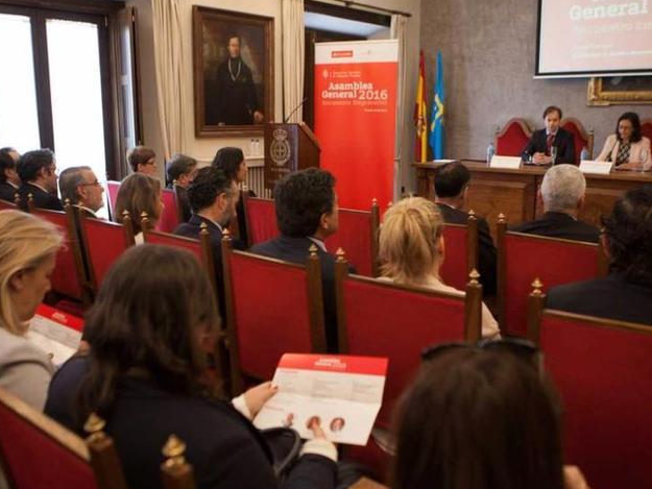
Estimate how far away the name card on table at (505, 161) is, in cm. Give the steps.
Endpoints: (489, 160), (522, 163)
Physical size ≈ 31.8 cm
Size in the image = √((522 - 489)² + (163 - 160)²) = 33 px
Focal length ≈ 640 px
Distance from the camera = focal length × physical size / size in the image = 640 × 31.8 / 33 = 616.7 cm
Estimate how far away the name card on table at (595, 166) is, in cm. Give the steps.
Endpoints: (578, 166), (612, 167)
Physical size ≈ 30.3 cm
Size in the image = √((612 - 578)² + (167 - 166)²) = 34 px
Distance from the camera = focal length × physical size / size in the image = 640 × 30.3 / 34 = 570.4 cm
